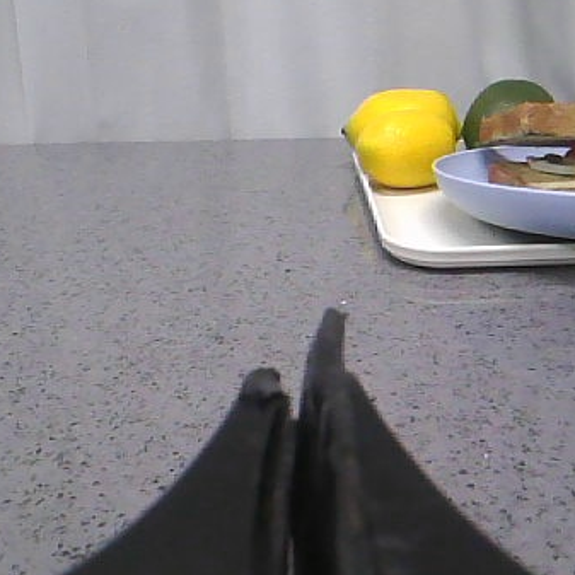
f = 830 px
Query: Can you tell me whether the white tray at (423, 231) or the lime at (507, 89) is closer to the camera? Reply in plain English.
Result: Looking at the white tray at (423, 231) and the lime at (507, 89), the camera sits closer to the white tray.
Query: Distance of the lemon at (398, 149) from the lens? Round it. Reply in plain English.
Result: The distance between the lens and the lemon at (398, 149) is 58 centimeters.
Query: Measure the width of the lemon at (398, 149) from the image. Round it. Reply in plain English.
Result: A grasp on the lemon at (398, 149) requires a jaw opening of about 7 centimeters.
